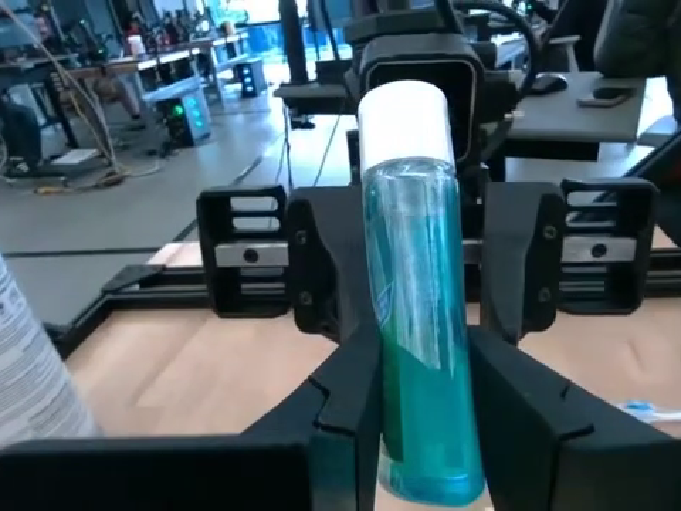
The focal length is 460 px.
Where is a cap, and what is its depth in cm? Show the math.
Position in the image: (403, 118)
Opposite edges: (360, 129), (447, 120)
Span in pixels = sqrt((447 - 360)**2 + (129 - 120)**2) = 87 px
Physical span ~ 2.2 cm
Distance from the camera = focal length * physical span / span in pixels = 460 * 2.2 / 87 = 11.6 cm
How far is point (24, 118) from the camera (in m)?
3.705
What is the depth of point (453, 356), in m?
0.094
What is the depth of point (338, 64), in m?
1.011
